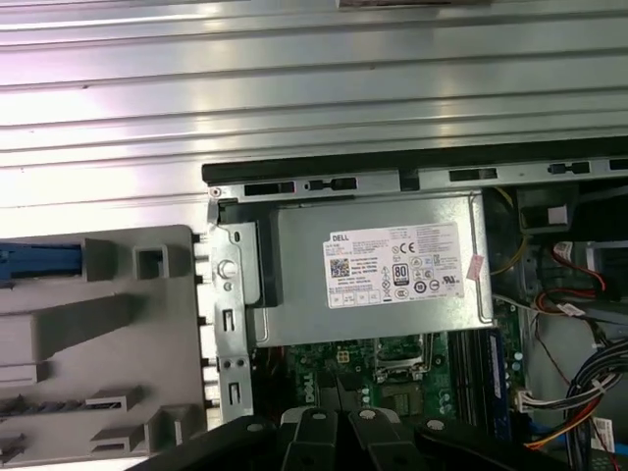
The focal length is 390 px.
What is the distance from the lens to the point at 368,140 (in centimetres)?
38.5

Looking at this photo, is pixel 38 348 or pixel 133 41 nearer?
pixel 38 348

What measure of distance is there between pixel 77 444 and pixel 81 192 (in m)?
0.237

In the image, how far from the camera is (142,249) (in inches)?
12.98

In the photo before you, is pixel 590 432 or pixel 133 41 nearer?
pixel 590 432

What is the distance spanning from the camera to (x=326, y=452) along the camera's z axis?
0.298ft

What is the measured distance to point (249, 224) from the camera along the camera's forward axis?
20.7cm

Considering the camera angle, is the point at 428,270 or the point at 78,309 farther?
the point at 78,309

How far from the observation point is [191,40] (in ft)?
1.262

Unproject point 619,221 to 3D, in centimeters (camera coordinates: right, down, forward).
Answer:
(21.3, -1.3, 26.6)

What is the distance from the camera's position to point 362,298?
219 mm

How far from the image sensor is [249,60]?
38.5 cm

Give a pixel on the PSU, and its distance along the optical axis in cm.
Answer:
[293, 289], 21.7 cm

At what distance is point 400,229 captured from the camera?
0.220m

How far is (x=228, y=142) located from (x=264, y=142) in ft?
0.116

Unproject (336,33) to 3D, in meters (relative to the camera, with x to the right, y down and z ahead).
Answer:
(0.024, -0.207, 0.388)

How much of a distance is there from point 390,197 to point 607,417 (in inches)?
13.86

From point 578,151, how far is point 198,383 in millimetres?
348
